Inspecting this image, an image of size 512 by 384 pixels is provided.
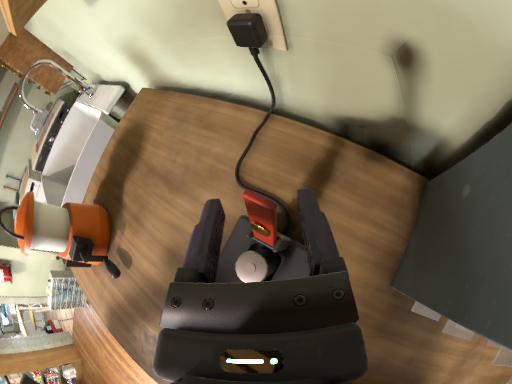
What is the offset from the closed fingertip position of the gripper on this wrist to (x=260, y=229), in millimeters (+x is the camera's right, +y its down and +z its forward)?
(1, 20, 14)

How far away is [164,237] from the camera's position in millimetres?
318

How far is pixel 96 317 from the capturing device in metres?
1.358

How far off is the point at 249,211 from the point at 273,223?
0.018m

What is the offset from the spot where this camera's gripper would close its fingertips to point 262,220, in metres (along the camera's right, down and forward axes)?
(0.002, 0.012, 0.004)

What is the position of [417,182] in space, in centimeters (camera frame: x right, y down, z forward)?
(23.9, -1.4, 22.8)

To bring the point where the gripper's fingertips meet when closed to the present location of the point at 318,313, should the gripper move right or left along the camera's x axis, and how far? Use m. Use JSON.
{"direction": "right", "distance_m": 0.017}

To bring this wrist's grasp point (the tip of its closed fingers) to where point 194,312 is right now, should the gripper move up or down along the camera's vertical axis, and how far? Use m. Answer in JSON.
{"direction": "down", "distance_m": 0.034}

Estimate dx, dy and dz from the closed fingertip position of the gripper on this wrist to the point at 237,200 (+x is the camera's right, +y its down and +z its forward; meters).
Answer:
(-0.030, 0.005, 0.167)

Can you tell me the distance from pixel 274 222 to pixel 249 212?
19 millimetres

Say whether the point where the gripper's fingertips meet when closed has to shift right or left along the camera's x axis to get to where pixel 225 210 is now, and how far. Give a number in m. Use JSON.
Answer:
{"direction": "left", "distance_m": 0.048}

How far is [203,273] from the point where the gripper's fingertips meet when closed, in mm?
61

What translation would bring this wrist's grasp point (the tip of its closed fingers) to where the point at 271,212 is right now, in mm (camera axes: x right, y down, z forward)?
(7, 4, -15)

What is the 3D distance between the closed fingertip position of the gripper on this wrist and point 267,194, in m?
0.157

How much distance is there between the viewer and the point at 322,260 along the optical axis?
7.9 centimetres

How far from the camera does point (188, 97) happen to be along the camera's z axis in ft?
1.266

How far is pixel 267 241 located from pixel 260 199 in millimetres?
68

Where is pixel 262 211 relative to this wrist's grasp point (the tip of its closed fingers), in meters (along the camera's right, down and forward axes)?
(0.002, 0.004, -0.009)

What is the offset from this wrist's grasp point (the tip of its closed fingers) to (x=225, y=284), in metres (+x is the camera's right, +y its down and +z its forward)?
(-0.013, 0.026, -0.063)

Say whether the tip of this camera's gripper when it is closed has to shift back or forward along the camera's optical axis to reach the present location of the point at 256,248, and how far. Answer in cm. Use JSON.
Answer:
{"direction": "forward", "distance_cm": 11.3}
